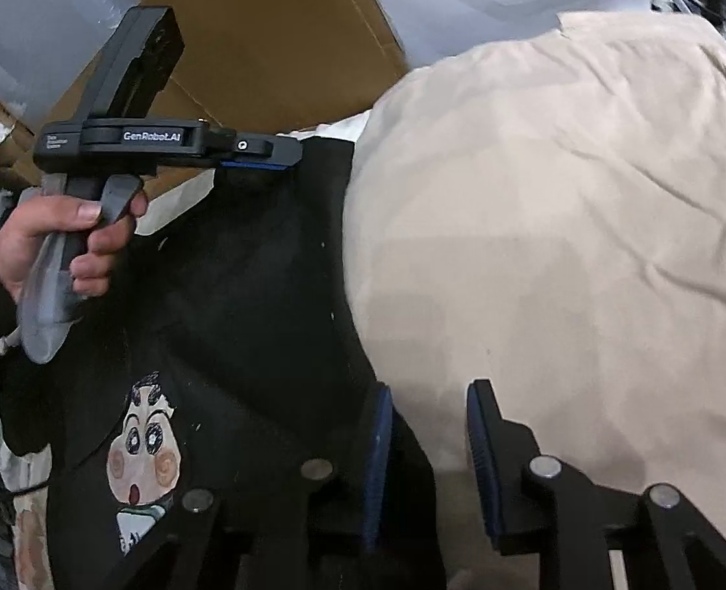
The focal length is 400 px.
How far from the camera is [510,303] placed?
15.1 cm

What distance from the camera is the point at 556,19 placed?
0.721ft

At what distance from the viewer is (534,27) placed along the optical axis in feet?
0.763

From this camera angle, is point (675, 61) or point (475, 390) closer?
point (475, 390)

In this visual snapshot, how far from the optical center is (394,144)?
0.214m

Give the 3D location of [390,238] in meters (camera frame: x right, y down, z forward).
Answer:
(0.013, -0.027, 0.188)

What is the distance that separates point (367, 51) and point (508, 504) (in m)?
0.317

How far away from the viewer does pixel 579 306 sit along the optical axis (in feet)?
0.456

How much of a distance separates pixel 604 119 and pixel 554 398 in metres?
0.142

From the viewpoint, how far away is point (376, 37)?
0.871 feet

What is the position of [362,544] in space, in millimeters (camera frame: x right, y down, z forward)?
(-2, 46, 65)

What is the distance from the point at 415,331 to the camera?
0.166 m

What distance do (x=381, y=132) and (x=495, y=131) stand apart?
76 mm

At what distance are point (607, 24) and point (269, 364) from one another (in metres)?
0.306

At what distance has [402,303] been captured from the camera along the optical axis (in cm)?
17.3

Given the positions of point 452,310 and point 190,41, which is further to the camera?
point 190,41

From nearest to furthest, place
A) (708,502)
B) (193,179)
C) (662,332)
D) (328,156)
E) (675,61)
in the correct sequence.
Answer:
(708,502), (662,332), (675,61), (328,156), (193,179)
